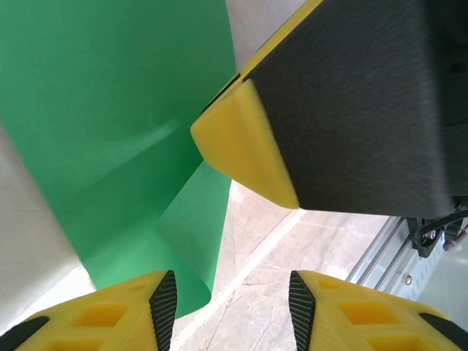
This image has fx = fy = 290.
- Tell me how far into the scene the green paper at pixel (107,80) sits, measured from the camera. [cm]
- About 10.5cm.
- How far do I need to slide sideways to line up with the green paper at pixel (107,80)? [cm]
- 4.6cm to the left.
- Should the gripper go up or down in the onboard camera view so it's aimed squarely at the green paper at pixel (107,80)?
- Up.
